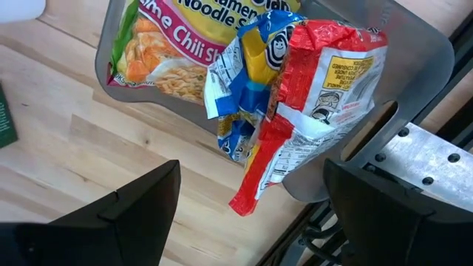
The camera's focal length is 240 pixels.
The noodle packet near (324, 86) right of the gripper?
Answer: Yes.
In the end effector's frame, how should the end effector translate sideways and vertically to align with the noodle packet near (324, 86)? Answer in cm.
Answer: right 2.9 and up 3.7
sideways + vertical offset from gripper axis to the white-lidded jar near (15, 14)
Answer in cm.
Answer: left 19.7 and up 7.8
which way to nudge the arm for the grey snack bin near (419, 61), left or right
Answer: right
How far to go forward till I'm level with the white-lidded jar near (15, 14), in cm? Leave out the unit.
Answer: 12.9
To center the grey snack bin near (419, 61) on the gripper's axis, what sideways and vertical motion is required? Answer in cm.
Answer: right 14.5 and up 4.1
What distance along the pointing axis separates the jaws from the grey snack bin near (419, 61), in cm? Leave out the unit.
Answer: 11.3
